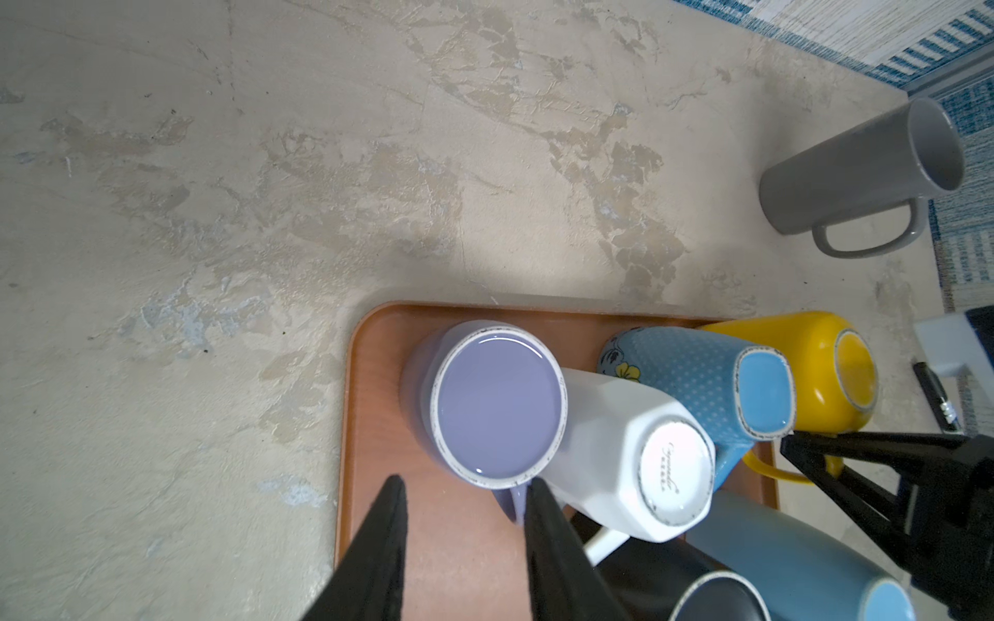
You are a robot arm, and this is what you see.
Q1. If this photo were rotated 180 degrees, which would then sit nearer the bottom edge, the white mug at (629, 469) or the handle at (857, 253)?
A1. The handle

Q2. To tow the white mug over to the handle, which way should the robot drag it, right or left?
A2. Right

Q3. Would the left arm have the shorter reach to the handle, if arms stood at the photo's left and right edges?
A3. No

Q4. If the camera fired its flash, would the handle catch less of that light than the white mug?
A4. Yes

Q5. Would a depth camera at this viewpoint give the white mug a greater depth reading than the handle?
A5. No

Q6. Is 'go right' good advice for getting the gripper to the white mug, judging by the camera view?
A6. Yes

